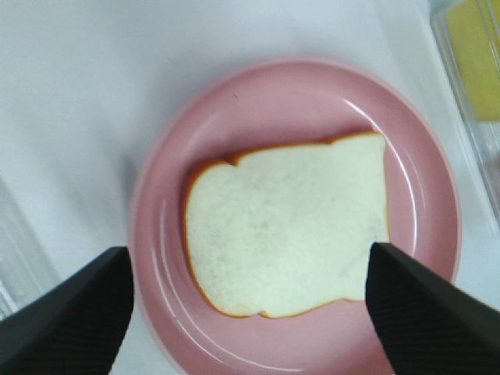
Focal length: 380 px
How far forward, along the gripper's axis, is the bread at (289, 223) from the tips of the jaws? Measure in centimetres. Spell it out. ten centimetres
Which direction, left or right, aligns the end effector with the bread at (289, 223)? right
